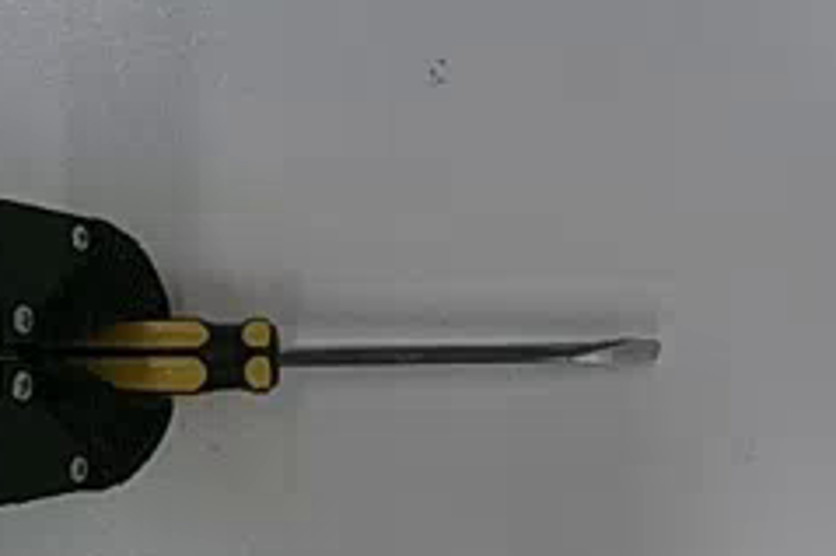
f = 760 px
Does the screwdriver handle at pixel (180, 358) measure wider than 37mm across? Write 1 for yes and 0 for no. 0
The screwdriver handle at pixel (180, 358) is how far from the camera? Use a full sentence. The scene depth at the screwdriver handle at pixel (180, 358) is 180mm.
What would the screwdriver handle at pixel (180, 358) measure tip to tip? Use a full sentence. End to end, the screwdriver handle at pixel (180, 358) spans about 45mm.
